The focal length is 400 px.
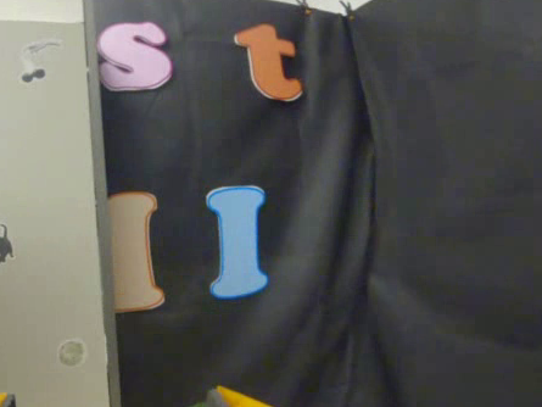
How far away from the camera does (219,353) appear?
0.96 m

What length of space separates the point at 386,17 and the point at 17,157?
116.7 centimetres

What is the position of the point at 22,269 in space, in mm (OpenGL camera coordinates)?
(-327, -101, -436)

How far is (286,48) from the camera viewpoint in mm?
1112

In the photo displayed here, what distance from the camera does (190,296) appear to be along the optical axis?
3.031 feet

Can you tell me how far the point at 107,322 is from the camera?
1.610 ft

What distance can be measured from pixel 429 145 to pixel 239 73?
1.839ft

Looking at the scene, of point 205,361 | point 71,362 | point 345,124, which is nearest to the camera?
point 71,362

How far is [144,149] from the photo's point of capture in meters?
0.89

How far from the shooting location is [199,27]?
39.10 inches

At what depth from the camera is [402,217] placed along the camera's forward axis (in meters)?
1.09

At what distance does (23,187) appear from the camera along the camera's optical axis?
450mm

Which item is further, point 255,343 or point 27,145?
point 255,343

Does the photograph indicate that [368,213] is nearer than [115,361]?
No

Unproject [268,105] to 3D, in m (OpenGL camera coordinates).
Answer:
(0.008, 0.300, -1.054)

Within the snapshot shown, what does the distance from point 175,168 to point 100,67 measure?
1.133ft

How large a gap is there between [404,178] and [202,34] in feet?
2.33

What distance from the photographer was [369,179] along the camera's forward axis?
117.9 cm

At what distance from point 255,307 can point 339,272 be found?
0.925 ft

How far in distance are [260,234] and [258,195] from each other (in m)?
0.11

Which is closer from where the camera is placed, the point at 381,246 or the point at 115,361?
the point at 115,361

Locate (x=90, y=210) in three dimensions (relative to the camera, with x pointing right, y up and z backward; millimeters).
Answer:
(-245, -9, -493)

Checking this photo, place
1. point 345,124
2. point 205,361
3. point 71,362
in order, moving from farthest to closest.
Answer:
point 345,124
point 205,361
point 71,362
